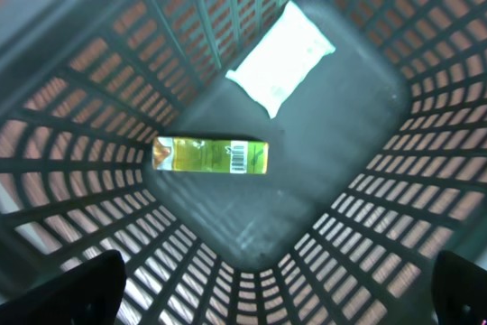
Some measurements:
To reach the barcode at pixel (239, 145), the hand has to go left.
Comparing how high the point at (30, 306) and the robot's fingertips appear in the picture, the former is lower.
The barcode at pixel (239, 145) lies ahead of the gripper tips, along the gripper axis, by 25.0 cm.
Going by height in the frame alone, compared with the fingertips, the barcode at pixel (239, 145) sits higher.
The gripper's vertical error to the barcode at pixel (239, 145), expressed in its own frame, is 6.2 cm down.
